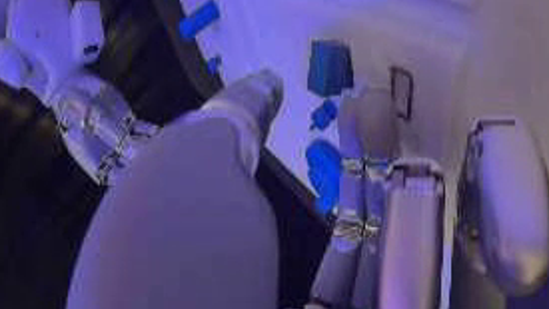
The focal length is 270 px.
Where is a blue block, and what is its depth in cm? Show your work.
Position in the image: (330, 66)
Edge pixels: (310, 68), (352, 68)
Size in pixels = 352 - 310 = 42 px
Actual size ≈ 2.2 cm
Depth = focal length · actual size / size in pixels = 270 · 2.2 / 42 = 14.1 cm
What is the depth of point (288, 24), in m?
0.170
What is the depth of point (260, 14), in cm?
18.9
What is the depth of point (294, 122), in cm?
25.3
